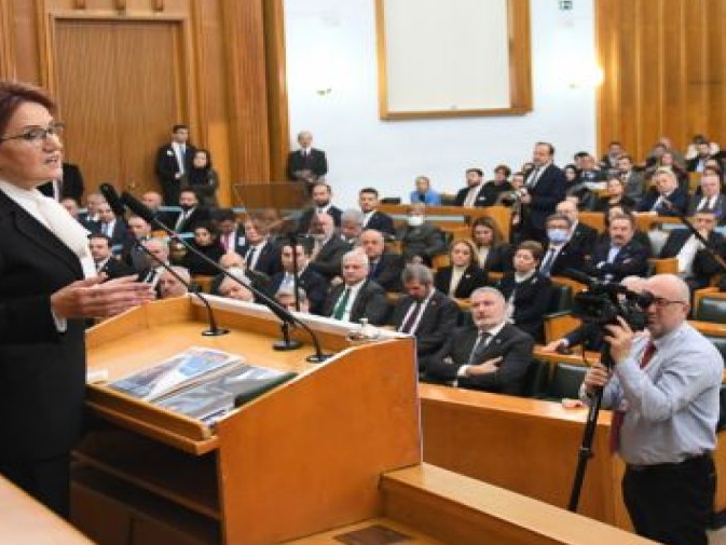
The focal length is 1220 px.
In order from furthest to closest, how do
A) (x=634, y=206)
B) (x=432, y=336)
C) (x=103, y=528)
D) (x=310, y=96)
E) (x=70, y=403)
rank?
(x=310, y=96) → (x=634, y=206) → (x=432, y=336) → (x=103, y=528) → (x=70, y=403)

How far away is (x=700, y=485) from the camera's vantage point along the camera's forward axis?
12.0ft

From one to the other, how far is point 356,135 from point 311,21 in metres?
1.41

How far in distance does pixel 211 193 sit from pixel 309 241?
110 inches

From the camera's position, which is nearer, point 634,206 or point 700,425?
point 700,425

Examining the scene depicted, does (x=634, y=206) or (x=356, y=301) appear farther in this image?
(x=634, y=206)

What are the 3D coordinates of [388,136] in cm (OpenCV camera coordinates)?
(31, -161, 1450)

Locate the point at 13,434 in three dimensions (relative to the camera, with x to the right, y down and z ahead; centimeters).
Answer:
(-62, 29, 226)

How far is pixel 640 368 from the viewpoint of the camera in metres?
3.57

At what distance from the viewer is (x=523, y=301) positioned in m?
7.73

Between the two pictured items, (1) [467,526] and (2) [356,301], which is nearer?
(1) [467,526]

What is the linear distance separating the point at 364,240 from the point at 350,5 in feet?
18.4

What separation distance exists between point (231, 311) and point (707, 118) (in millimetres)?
15411

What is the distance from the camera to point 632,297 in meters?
3.43

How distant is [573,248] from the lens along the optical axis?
9158 millimetres

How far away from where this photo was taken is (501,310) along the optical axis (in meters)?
6.20

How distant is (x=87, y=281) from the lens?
2.11 m

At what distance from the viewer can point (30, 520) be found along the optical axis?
139 cm

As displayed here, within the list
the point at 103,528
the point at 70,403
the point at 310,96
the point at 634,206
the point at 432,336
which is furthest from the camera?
the point at 310,96

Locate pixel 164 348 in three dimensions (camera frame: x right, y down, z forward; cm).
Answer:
(-48, 18, 305)

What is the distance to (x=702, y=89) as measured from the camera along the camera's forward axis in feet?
56.9

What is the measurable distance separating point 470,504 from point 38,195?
1005mm

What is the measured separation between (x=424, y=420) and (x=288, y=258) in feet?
11.0
